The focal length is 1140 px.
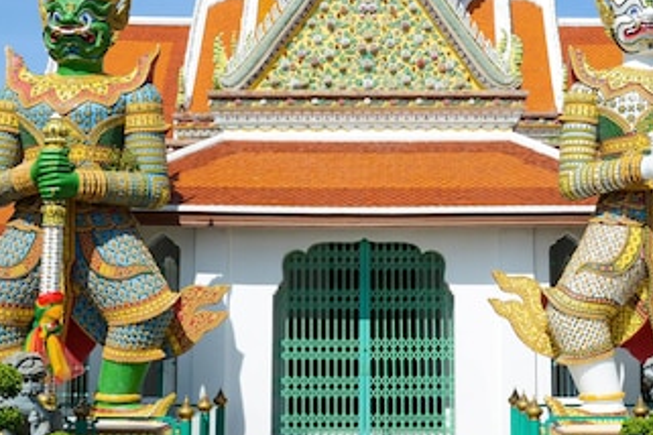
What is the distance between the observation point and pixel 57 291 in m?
11.5

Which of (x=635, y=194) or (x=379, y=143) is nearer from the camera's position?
(x=635, y=194)

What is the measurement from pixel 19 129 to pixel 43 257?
1742mm

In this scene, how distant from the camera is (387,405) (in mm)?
14517

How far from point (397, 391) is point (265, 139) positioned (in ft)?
13.2

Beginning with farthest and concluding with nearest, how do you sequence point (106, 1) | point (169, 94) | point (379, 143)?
point (169, 94) → point (379, 143) → point (106, 1)

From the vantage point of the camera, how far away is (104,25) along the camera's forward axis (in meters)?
12.9

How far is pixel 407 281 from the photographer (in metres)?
14.8

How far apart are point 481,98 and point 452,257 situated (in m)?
2.68

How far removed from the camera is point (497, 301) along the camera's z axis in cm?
1215

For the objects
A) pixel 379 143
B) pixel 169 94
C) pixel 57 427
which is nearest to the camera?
pixel 57 427

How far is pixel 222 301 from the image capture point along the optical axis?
1423 cm

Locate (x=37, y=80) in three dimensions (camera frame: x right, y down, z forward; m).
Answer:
(-3.18, -1.52, 12.72)

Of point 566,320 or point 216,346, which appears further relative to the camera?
point 216,346

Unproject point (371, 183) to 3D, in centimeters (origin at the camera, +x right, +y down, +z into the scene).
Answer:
(57, -43, 1453)

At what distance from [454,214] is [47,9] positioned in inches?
207

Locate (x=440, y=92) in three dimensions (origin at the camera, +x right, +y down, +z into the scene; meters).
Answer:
(1.59, -1.75, 15.79)

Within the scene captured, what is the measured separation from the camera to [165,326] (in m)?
12.2

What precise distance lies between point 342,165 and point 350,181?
56 centimetres

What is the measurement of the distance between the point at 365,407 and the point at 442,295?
1.73 metres

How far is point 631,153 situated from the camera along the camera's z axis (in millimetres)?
11226

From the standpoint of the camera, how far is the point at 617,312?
11.6 meters
